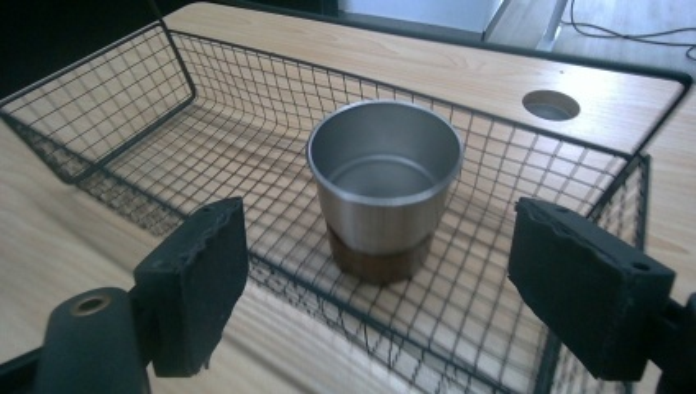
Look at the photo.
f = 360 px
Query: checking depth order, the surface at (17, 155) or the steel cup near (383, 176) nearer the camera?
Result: The steel cup near (383, 176), I think.
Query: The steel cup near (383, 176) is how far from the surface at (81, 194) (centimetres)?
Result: Somewhere around 25.6 cm.
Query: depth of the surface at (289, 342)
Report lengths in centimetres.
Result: 20.4 cm, roughly.
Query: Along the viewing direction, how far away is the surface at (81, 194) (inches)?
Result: The camera is 11.7 in from the surface at (81, 194).
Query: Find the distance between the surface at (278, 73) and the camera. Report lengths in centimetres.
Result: 40.3 cm or so.
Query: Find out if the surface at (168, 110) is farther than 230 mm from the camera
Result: Yes.
